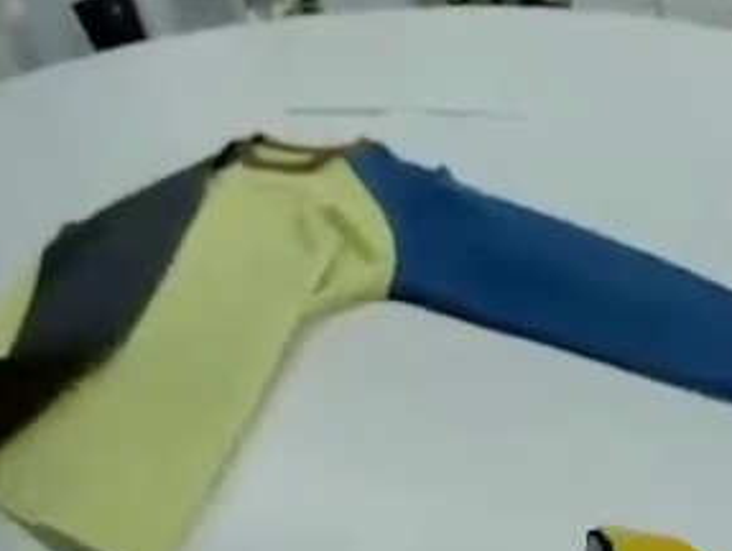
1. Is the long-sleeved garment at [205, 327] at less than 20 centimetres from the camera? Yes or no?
No
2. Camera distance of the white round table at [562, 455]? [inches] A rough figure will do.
Estimated at 9 inches.
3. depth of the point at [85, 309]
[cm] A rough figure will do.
Looks like 37 centimetres.
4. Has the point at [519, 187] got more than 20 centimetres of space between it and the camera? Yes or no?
Yes
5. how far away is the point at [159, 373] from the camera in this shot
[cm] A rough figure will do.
Approximately 31 centimetres.
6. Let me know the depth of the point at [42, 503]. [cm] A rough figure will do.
The point at [42, 503] sits about 24 centimetres away.
